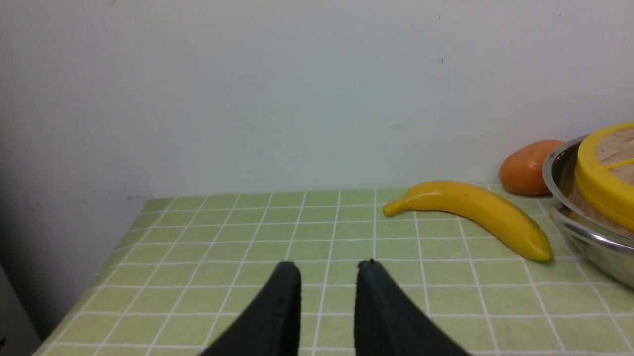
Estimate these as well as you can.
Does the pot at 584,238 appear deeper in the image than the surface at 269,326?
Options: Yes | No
Yes
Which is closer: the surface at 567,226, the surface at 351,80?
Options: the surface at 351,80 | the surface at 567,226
the surface at 567,226
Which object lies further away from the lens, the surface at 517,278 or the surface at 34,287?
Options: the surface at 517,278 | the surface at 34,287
the surface at 34,287
